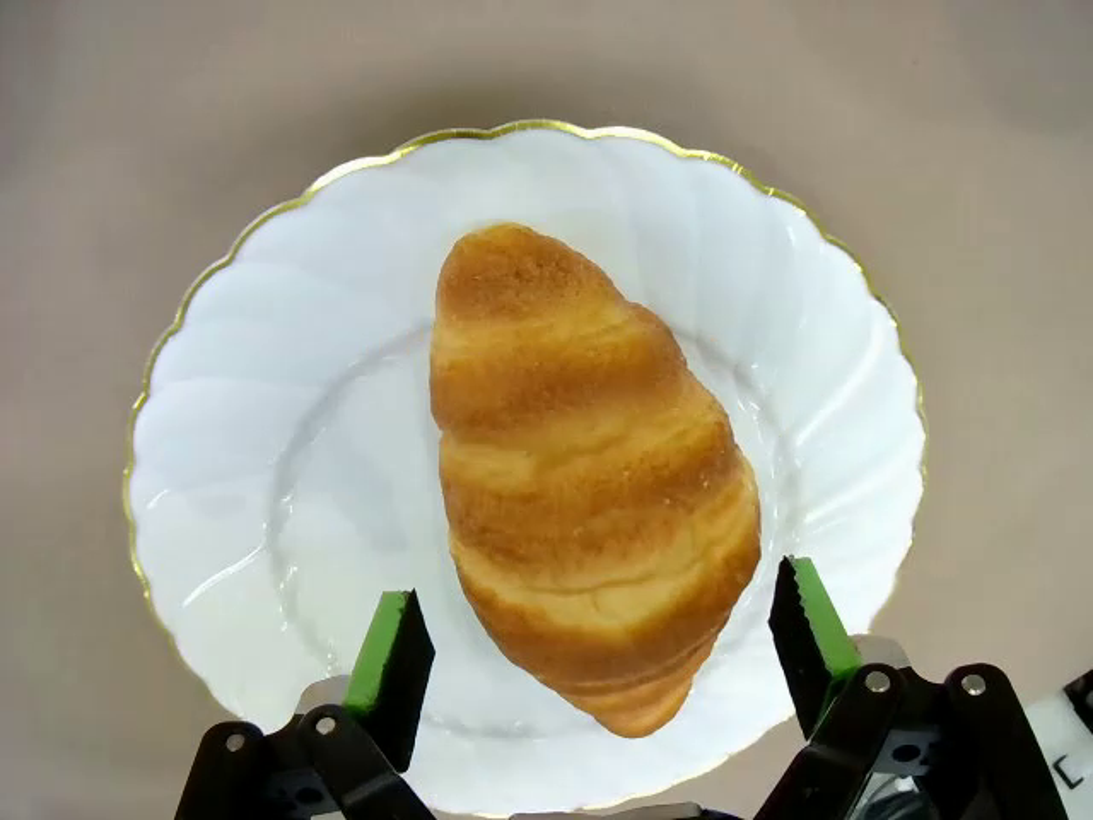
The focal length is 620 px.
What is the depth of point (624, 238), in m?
0.123
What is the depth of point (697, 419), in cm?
11.9
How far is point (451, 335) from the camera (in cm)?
11.0
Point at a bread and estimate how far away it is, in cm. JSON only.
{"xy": [581, 496], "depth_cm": 11.0}
